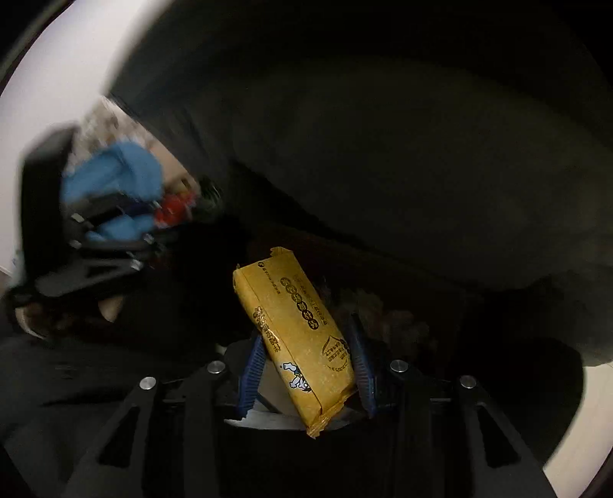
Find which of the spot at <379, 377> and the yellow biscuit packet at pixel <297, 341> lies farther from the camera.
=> the yellow biscuit packet at pixel <297, 341>
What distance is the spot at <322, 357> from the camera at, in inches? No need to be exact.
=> 4 in
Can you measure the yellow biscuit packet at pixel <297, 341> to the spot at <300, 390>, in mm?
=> 22 mm
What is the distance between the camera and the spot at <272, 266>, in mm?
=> 117 mm
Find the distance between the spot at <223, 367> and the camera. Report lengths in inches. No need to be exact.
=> 3 in
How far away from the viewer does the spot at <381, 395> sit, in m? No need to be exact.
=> 0.07 m
